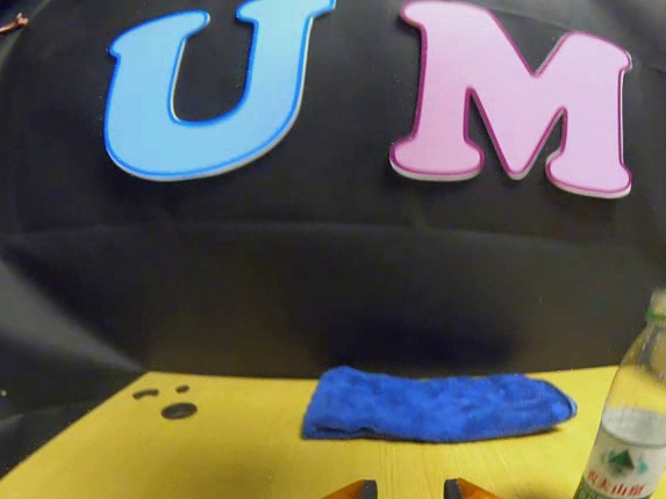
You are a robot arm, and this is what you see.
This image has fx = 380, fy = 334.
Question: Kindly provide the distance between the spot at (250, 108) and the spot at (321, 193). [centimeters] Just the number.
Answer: 15.4

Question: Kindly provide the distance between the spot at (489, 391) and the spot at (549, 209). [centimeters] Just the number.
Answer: 29.2

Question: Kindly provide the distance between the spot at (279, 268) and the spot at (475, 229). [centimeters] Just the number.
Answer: 25.4

